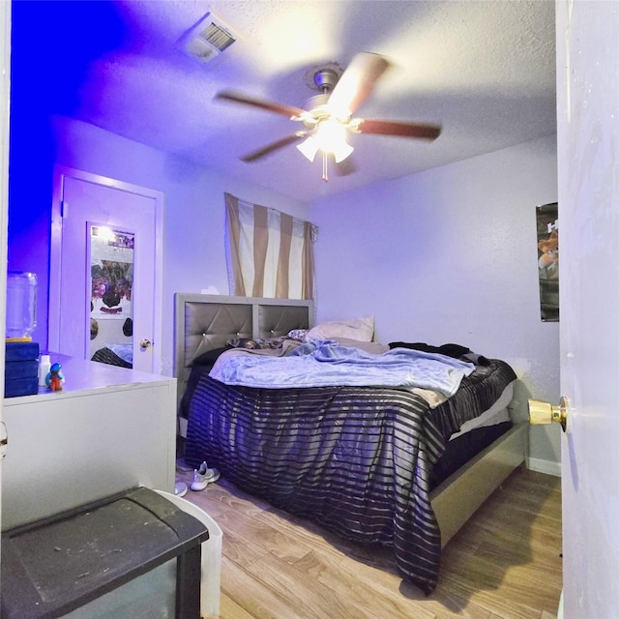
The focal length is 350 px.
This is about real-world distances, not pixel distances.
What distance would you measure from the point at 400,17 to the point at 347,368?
1.77m

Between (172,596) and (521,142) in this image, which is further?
(521,142)

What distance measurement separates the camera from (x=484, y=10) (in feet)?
5.13

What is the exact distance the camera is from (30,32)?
5.51 ft

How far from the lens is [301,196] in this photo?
3.98m

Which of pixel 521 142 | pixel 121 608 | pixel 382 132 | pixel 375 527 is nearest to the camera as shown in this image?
pixel 121 608

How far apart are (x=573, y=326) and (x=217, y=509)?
202 cm

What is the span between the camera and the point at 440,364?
6.82 feet

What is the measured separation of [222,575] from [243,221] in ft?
9.35

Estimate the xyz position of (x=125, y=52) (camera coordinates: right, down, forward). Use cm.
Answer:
(-97, -135, 181)

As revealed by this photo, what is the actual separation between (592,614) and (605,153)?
0.60 metres

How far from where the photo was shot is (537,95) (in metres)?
2.14

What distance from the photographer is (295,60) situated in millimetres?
1857

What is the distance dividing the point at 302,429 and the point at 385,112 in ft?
6.81

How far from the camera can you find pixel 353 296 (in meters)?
3.83

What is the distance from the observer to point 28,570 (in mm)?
725

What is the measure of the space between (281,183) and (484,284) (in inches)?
86.1

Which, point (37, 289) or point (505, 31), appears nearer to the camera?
point (505, 31)

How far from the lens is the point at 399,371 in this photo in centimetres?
188

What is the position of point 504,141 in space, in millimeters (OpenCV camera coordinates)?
(1543, -1329, 2738)

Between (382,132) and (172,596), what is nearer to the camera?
(172,596)

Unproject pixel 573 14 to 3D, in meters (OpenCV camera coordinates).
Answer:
(0.44, -0.49, 0.57)

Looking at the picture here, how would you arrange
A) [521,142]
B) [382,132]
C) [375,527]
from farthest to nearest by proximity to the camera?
[521,142], [382,132], [375,527]
